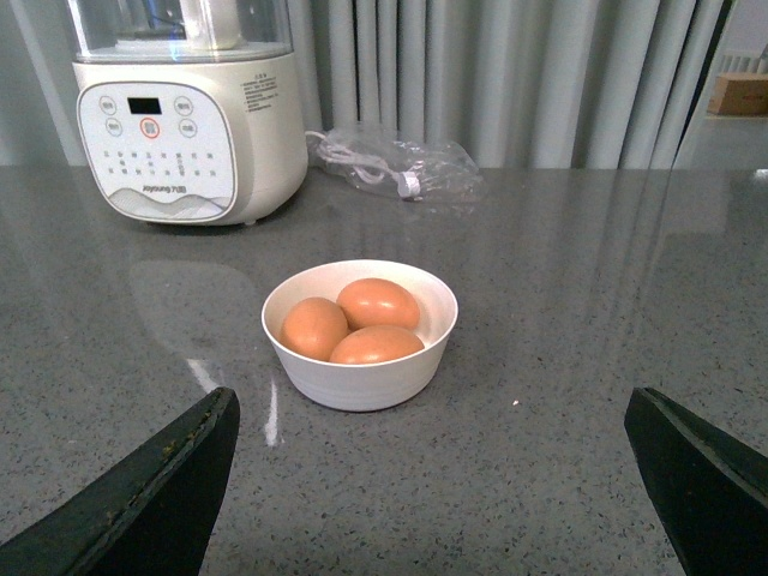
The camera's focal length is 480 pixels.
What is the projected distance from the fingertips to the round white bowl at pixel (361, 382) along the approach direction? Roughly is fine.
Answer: about 12 centimeters
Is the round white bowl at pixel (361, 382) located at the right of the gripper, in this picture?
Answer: no
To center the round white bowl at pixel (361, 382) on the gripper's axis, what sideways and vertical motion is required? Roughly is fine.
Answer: left 2 centimeters and down 10 centimeters
